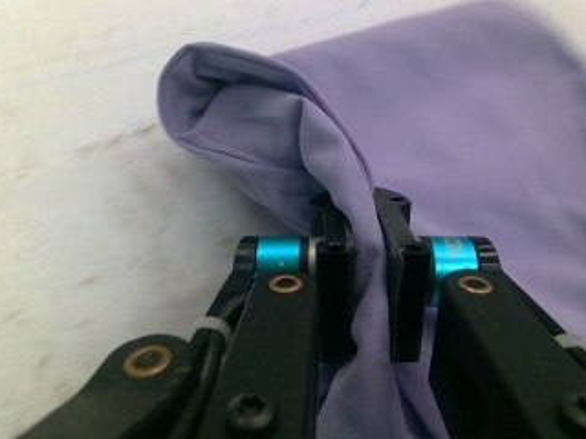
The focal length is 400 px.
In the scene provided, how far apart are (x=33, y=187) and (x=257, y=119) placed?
7.4 centimetres

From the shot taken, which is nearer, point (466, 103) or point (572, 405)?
point (572, 405)

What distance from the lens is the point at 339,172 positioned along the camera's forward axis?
0.317 feet

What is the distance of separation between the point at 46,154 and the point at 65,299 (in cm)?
5.3

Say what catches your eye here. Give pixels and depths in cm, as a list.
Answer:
- purple cloth (299,138): 10.6 cm

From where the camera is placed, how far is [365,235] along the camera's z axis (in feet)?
0.29

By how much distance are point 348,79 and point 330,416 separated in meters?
0.14

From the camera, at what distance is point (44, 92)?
0.498 ft

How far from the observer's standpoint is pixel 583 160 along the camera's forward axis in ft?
0.58

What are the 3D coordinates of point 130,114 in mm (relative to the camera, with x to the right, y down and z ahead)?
(-60, -39, 152)

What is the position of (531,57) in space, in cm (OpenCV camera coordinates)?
(13.1, -8.9, 20.8)

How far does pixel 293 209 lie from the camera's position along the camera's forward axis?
0.11 metres

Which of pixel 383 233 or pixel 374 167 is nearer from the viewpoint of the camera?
pixel 383 233

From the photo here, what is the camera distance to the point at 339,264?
0.268 feet

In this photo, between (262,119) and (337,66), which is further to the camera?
(337,66)

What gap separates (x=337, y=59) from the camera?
0.584 feet

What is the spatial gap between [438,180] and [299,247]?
8.8 cm

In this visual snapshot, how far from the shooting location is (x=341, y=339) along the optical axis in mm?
85
